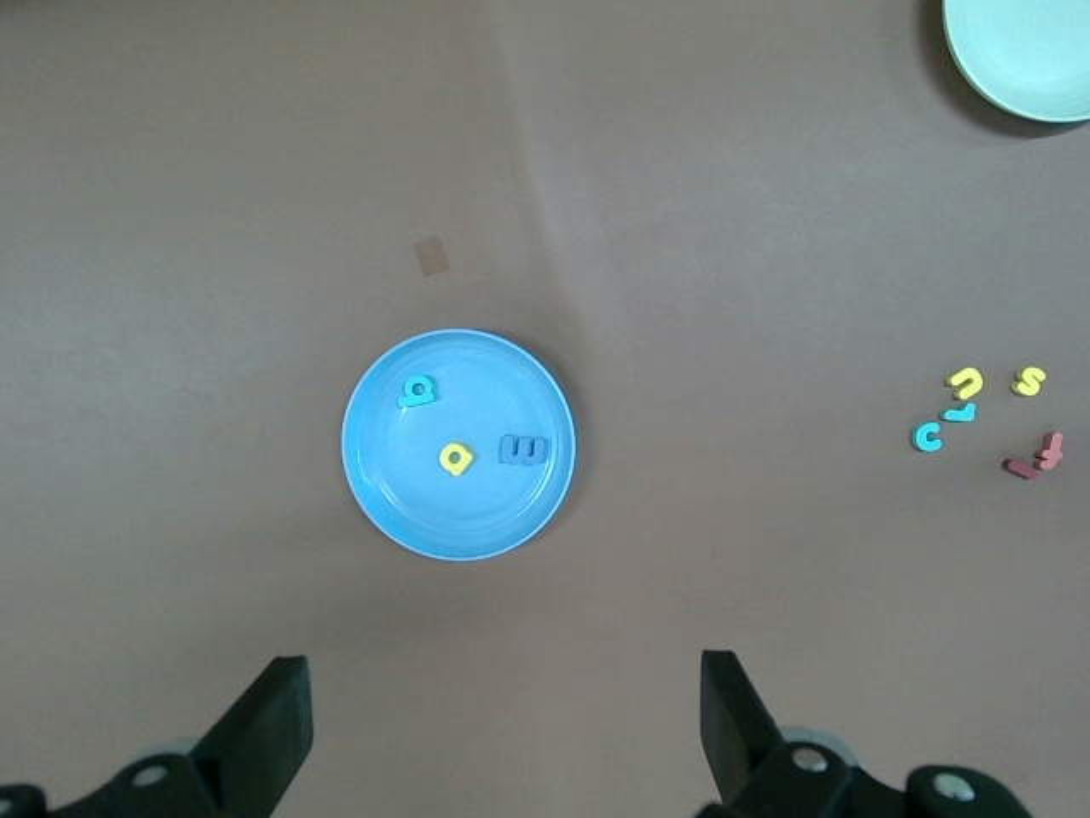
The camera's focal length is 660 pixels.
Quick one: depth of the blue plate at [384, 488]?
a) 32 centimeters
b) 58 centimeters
b
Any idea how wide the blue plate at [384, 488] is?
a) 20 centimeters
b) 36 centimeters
a
